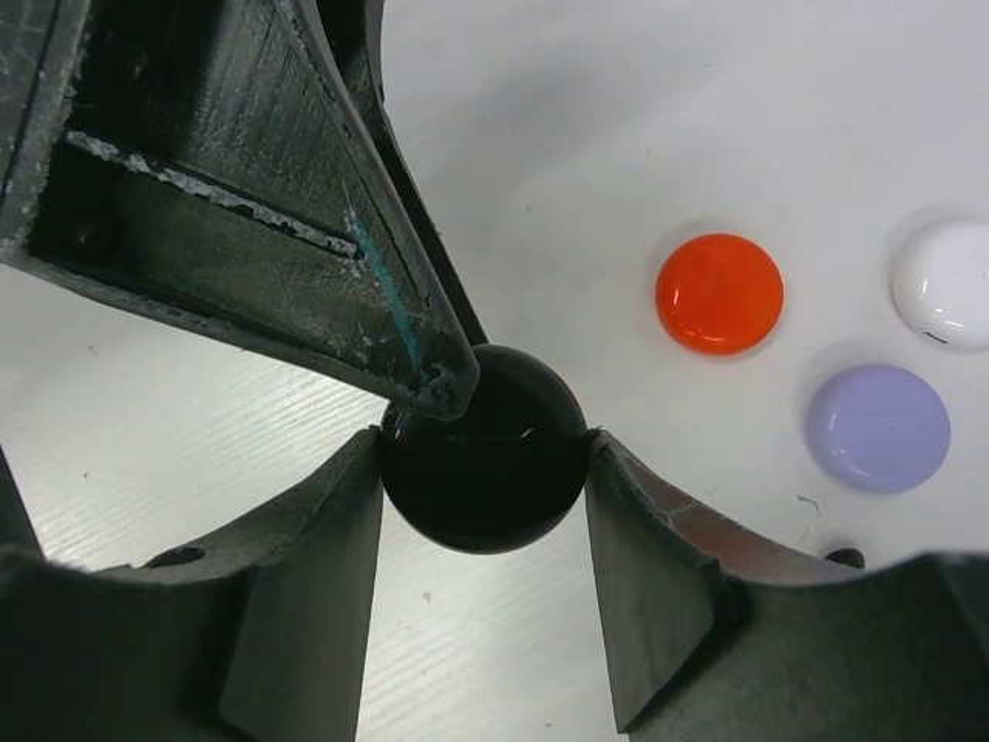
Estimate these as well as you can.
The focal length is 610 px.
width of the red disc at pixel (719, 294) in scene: 5 cm
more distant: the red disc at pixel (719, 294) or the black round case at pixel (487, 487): the red disc
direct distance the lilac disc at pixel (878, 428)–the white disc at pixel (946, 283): 6 cm
